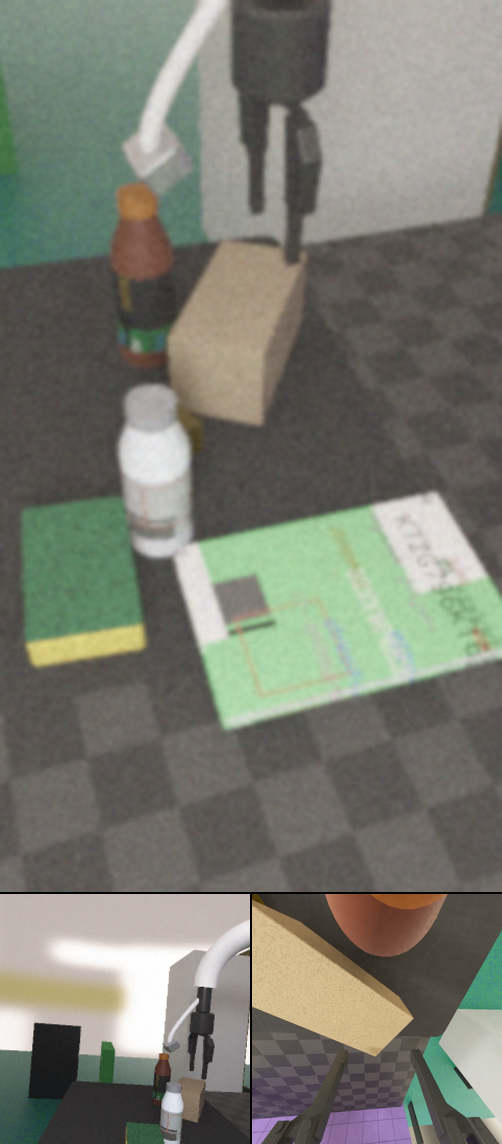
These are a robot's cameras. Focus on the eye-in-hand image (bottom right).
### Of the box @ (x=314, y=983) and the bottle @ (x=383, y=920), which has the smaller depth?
the bottle

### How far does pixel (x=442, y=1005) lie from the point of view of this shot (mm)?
around 181 mm

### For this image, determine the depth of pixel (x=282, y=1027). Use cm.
around 18.8 cm

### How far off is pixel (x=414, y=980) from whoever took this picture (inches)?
around 6.2 in

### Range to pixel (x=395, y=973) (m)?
around 0.152 m

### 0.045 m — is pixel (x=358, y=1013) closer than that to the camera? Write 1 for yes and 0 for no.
0

